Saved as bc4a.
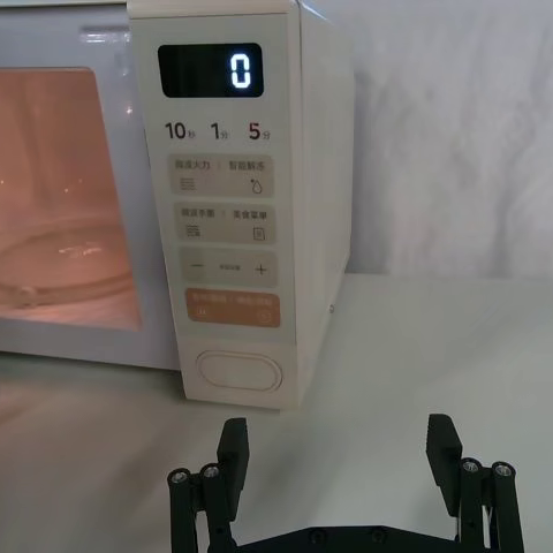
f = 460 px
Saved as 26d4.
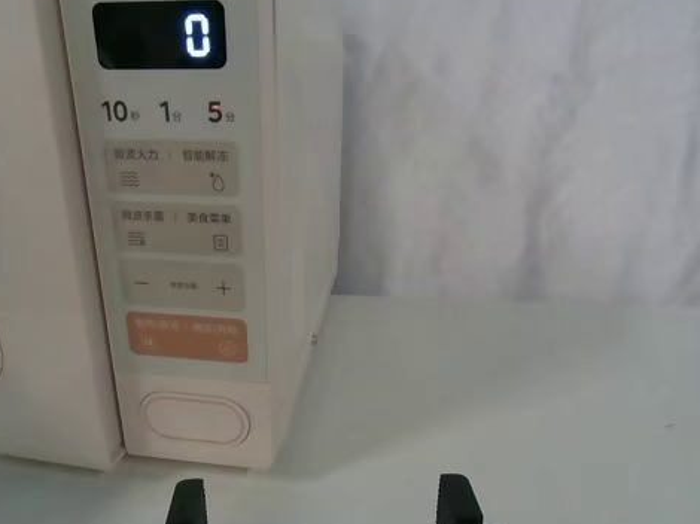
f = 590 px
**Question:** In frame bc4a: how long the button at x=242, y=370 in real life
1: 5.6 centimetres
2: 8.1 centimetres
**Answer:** 1: 5.6 centimetres

